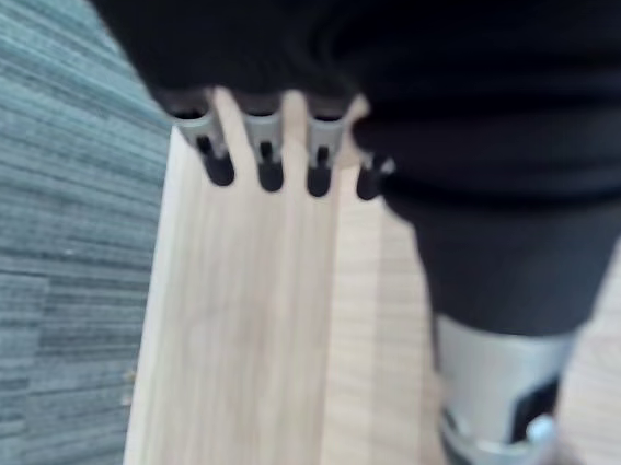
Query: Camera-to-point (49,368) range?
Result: 37.6 cm
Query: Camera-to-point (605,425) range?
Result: 37.1 cm
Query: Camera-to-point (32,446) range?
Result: 35.6 cm
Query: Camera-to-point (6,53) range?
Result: 37.2 cm
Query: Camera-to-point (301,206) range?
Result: 62.0 cm
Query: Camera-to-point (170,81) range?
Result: 6.4 cm
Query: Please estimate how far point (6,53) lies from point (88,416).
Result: 43.0 cm
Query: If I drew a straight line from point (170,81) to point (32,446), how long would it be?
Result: 48.8 cm
